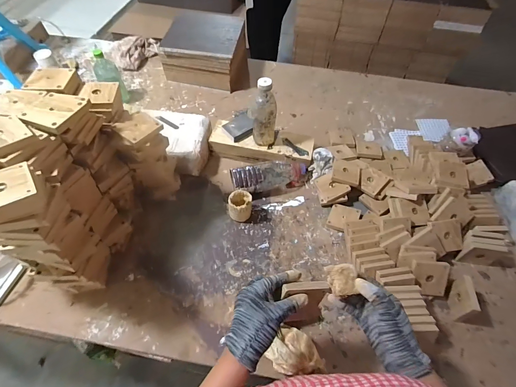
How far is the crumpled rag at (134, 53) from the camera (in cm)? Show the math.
Opposite edges: (110, 53), (158, 53)
Real span ≈ 21.2 cm
Span in the image = 158 - 110 = 48 px
Focal length ≈ 280 px
Depth = focal length × real span / span in the image = 280 × 21.2 / 48 = 123.7 cm
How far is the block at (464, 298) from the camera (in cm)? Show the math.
Opposite edges: (456, 278), (468, 318)
Real span ≈ 9.7 cm
Span in the image = √((468 - 456)² + (318 - 278)²) = 42 px
Depth = focal length × real span / span in the image = 280 × 9.7 / 42 = 64.7 cm
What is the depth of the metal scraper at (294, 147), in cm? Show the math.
Opposite edges: (282, 138), (308, 155)
Real span ≈ 10.2 cm
Span in the image = √((308 - 282)² + (155 - 138)²) = 31 px
Depth = focal length × real span / span in the image = 280 × 10.2 / 31 = 92.1 cm
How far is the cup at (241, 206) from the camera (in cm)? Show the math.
Opposite edges: (240, 189), (240, 222)
Real span ≈ 9.5 cm
Span in the image = 222 - 189 = 33 px
Depth = focal length × real span / span in the image = 280 × 9.5 / 33 = 80.6 cm
